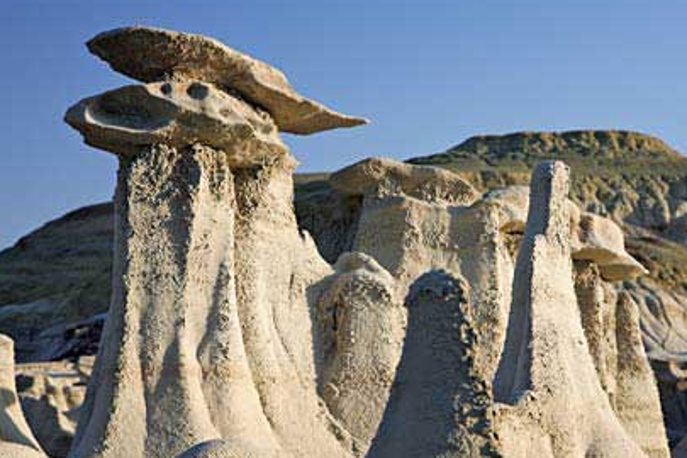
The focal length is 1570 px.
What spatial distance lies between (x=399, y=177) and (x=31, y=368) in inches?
350

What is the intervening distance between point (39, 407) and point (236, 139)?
4165mm

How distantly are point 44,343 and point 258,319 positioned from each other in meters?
25.8

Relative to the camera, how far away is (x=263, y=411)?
12.4 m

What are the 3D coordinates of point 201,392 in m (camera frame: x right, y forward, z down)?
(-1.07, 11.80, 1.23)

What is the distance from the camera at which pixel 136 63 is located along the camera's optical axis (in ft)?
42.6

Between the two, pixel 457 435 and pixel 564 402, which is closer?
pixel 457 435

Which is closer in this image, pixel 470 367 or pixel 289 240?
pixel 470 367

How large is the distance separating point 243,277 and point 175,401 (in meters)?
1.66

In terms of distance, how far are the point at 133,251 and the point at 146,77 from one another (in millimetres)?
1755

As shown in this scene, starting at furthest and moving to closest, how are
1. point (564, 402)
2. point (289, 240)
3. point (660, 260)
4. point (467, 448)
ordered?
point (660, 260) > point (289, 240) > point (564, 402) > point (467, 448)

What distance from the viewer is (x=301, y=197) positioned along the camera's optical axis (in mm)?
58409

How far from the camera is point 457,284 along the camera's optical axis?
622cm

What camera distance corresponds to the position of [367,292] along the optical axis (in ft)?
46.4

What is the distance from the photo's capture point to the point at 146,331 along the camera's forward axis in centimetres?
1185

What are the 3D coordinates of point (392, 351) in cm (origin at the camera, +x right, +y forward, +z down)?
(44, 1394, 109)

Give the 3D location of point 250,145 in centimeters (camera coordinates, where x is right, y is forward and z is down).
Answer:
(-76, 1293, -69)

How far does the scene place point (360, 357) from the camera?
13.9m

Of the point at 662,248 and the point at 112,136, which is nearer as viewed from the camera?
the point at 112,136

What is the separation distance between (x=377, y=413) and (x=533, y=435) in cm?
382

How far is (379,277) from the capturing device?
14.4 m

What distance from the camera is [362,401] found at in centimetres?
1365

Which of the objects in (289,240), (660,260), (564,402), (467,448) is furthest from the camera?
(660,260)
